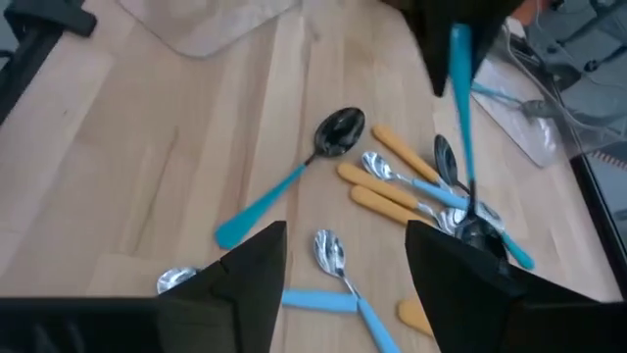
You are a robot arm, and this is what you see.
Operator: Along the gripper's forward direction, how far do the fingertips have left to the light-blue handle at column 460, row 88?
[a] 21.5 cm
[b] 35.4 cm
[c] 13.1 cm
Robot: [c]
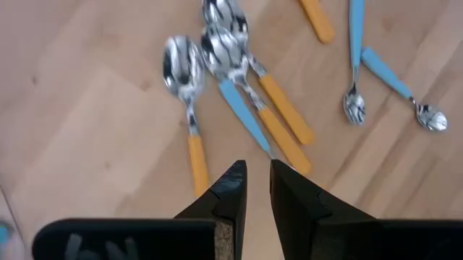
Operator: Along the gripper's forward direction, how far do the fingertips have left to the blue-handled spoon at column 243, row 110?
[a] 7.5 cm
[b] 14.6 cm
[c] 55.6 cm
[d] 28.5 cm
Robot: [b]
